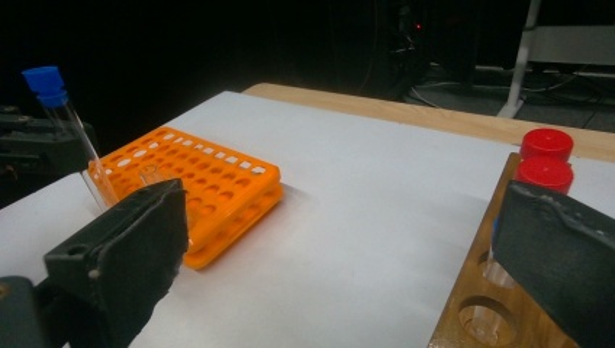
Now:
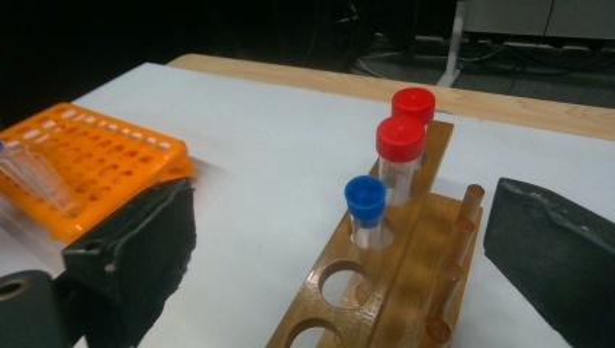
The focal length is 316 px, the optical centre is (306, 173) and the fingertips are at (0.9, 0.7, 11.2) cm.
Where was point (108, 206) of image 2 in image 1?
[214, 223]
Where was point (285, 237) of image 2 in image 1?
[376, 264]
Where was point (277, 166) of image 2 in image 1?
[362, 193]
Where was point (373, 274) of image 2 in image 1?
[515, 313]
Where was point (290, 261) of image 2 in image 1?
[384, 289]
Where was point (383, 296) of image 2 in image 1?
[530, 337]
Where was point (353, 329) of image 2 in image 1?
out of view
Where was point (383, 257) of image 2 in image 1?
[522, 295]
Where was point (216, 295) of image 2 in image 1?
[312, 317]
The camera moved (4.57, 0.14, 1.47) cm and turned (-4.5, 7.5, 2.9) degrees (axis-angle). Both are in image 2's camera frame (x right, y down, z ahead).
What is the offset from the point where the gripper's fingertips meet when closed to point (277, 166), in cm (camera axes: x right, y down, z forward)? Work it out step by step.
Match in image 1: (362, 193)
Lens distortion: small
Without the rotation = (362, 193) rotated by (4.5, -7.5, -2.9) degrees = (320, 166)
Disparity in x = 320 − 277 = 43 px
Pixels from centre = 320 − 306 = 14 px
Depth = (focal length × move right − pixels from centre × move ahead) / disparity = (316 × 4.57 − 14 × 1.47) / 43 = (1444.12 − 20.58) / 43 = 1423.54 / 43 = 33.1 cm
Right of the camera = (x − centre x) × depth / focal length = (277 − 306) × 33.1 / 316 = -3.0 cm
Down from the camera = (y − centre y) × depth / focal length = (166 − 173) × 33.1 / 316 = -0.7 cm
Offset = (right, down, depth) − fingertips = (-3.0, -0.7, 33.1) − (0.9, 0.7, 11.2) = (-3.9, -1.4, 21.9) cm
Between the fingers? no
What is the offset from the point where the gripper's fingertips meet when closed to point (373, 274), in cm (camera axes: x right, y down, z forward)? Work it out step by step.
Match in image 1: (515, 313)
Lens distortion: small
Without the rotation = (515, 313) rotated by (4.5, -7.5, -2.9) degrees = (461, 267)
Disparity in x = 461 − 373 = 88 px
Pixels from centre = 461 − 306 = 155 px
Depth = (focal length × move right − pixels from centre × move ahead) / disparity = (316 × 4.57 − 155 × 1.47) / 88 = (1444.12 − 227.85) / 88 = 1216.27 / 88 = 13.8 cm
Right of the camera = (x − centre x) × depth / focal length = (373 − 306) × 13.8 / 316 = 2.9 cm
Down from the camera = (y − centre y) × depth / focal length = (274 − 173) × 13.8 / 316 = 4.4 cm
Offset = (right, down, depth) − fingertips = (2.9, 4.4, 13.8) − (0.9, 0.7, 11.2) = (2.0, 3.7, 2.6) cm
Between the fingers? no
